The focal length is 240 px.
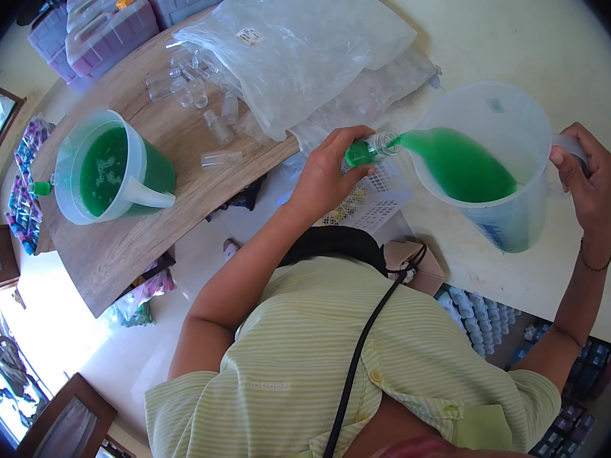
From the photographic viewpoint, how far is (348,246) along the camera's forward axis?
0.43m

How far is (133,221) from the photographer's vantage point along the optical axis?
45.1 cm

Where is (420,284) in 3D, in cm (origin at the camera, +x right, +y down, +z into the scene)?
(69.5, 32.9, 127.7)

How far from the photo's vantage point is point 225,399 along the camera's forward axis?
139 millimetres

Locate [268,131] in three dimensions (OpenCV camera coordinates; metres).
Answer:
(-0.074, -0.195, 0.439)

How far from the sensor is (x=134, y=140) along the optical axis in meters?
0.26

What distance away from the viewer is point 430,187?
20.0cm

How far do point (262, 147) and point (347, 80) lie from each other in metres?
0.24

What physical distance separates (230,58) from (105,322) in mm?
1215

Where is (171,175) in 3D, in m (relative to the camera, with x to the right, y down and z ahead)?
(-0.296, -0.119, 0.451)

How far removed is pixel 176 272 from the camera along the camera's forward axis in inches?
44.89

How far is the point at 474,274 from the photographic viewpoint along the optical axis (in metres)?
0.96

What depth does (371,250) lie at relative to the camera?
43.6cm

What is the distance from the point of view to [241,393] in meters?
0.14
